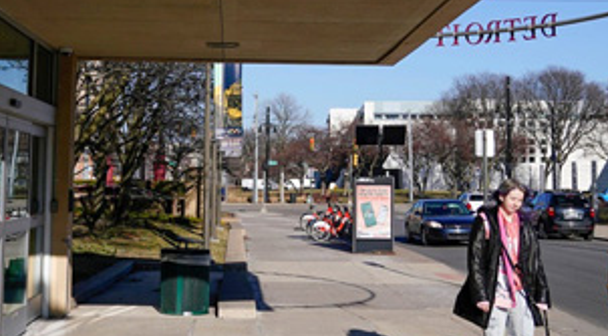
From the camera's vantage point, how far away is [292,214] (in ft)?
180

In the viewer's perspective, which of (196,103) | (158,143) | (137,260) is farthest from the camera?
(158,143)

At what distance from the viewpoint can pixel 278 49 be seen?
38.6 ft

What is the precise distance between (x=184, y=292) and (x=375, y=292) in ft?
14.9

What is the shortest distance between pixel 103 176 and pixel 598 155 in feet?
194

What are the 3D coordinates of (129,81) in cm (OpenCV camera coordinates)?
(-460, -228, 2313)

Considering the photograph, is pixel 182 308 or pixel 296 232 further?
pixel 296 232

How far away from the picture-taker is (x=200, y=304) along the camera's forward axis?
38.0ft

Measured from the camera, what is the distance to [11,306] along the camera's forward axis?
9.46m

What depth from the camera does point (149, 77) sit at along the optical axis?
22839 millimetres

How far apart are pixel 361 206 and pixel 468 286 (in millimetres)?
17255

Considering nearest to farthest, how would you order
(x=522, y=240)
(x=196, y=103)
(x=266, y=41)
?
1. (x=522, y=240)
2. (x=266, y=41)
3. (x=196, y=103)

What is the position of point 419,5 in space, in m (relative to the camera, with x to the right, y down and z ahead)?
(1.13, -1.61, 8.74)

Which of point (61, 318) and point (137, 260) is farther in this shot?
point (137, 260)

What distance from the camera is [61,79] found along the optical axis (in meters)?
11.5

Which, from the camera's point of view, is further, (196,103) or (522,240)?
(196,103)

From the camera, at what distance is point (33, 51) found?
10117mm

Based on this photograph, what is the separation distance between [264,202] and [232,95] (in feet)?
142

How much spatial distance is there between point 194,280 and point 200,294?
202 millimetres

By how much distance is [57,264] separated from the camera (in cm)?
1115

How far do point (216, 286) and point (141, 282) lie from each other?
1.40 m

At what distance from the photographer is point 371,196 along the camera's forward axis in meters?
24.4

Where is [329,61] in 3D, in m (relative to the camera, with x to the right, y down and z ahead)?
(0.35, -1.53, 12.69)
